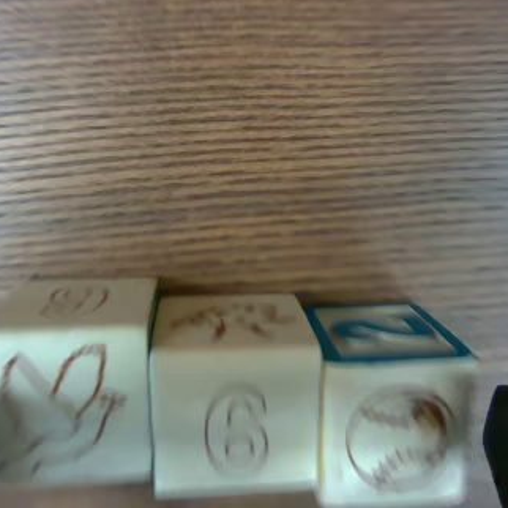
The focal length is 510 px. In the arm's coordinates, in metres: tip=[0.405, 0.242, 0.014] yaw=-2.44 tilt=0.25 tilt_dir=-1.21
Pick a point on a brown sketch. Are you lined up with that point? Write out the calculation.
Brown sketch: at (60, 415)
Spot straight below the gripper: (238, 410)
Gap right in the picture: about -0.031 m
Gap up in the picture: about 0.002 m
Picture right, in the arm's axes = (cos(yaw), sin(yaw)) = (cos(-2.44), sin(-2.44)) = (-0.764, -0.645)
Picture up, in the arm's axes = (-sin(yaw), cos(yaw)) = (0.645, -0.764)
Move = gap right * picture right + gap up * picture up = -0.031 * (-0.764, -0.645) + 0.002 * (0.645, -0.764) = (0.025, 0.018) m
New position = tip + move = (0.405, 0.242) + (0.025, 0.018) = (0.430, 0.260) m
Distance to move = sqrt(0.025^2 + 0.018^2) = 0.031 m
Lined up (within 0.02 m)? 0.031 >= 0.02, so no
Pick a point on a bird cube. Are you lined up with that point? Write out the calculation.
Bird cube: at (235, 357)
Spot straight below the gripper: (238, 410)
Gap right in the picture: about 0.000 m
Gap up in the picture: about 0.012 m
Picture right, in the arm's axes = (cos(yaw), sin(yaw)) = (cos(-2.44), sin(-2.44)) = (-0.764, -0.645)
Picture up, in the arm's axes = (-sin(yaw), cos(yaw)) = (0.645, -0.764)
Move = gap right * picture right + gap up * picture up = 0.000 * (-0.764, -0.645) + 0.012 * (0.645, -0.764) = (0.008, -0.009) m
New position = tip + move = (0.405, 0.242) + (0.008, -0.009) = (0.413, 0.233) m
Distance to move = sqrt(0.008^2 + (-0.009)^2) = 0.012 m
Lined up (within 0.02 m)? 0.012 < 0.02, so yes
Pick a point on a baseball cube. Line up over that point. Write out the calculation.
Baseball cube: at (399, 366)
Spot straight below the gripper: (238, 410)
Gap right in the picture: about 0.029 m
Gap up in the picture: about 0.010 m
Picture right, in the arm's axes = (cos(yaw), sin(yaw)) = (cos(-2.44), sin(-2.44)) = (-0.764, -0.645)
Picture up, in the arm's axes = (-sin(yaw), cos(yaw)) = (0.645, -0.764)
Move = gap right * picture right + gap up * picture up = 0.029 * (-0.764, -0.645) + 0.010 * (0.645, -0.764) = (-0.016, -0.026) m
New position = tip + move = (0.405, 0.242) + (-0.016, -0.026) = (0.389, 0.216) m
Distance to move = sqrt((-0.016)^2 + (-0.026)^2) = 0.031 m
Lined up before moving (within 0.02 m)? 0.031 >= 0.02, so no
